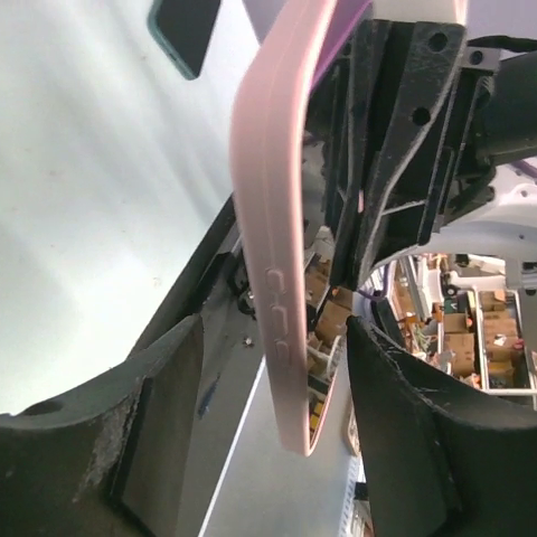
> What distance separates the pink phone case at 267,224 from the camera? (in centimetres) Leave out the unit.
9.3
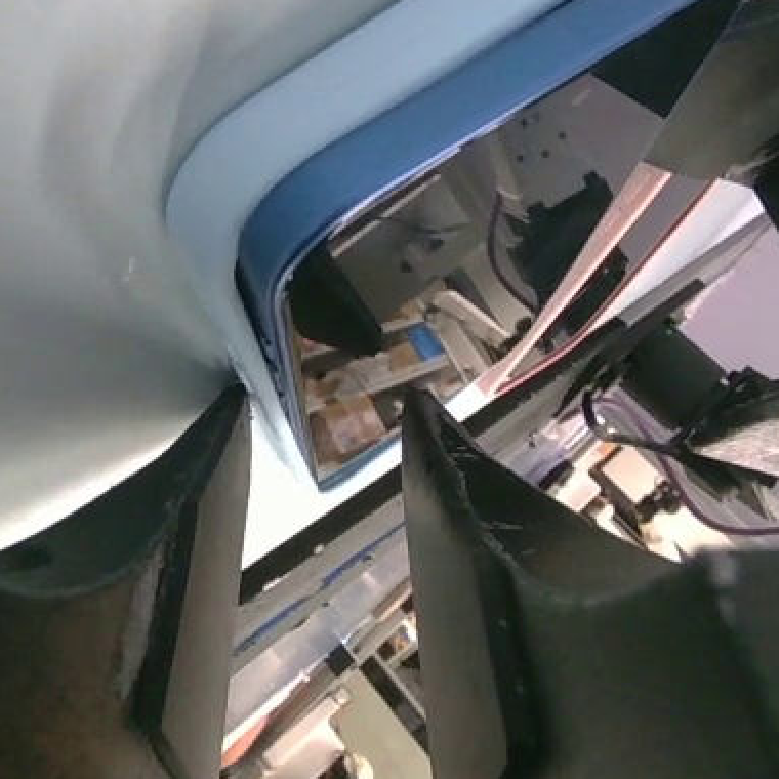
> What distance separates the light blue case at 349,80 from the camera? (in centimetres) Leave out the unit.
9.3
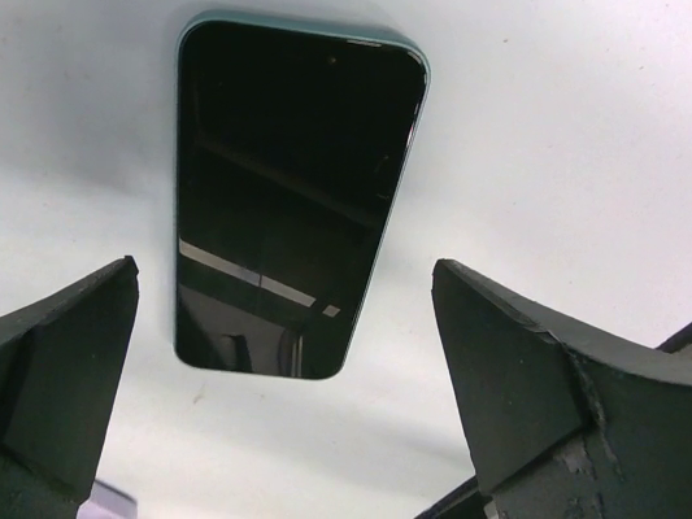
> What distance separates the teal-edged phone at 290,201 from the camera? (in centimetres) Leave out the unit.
16.5
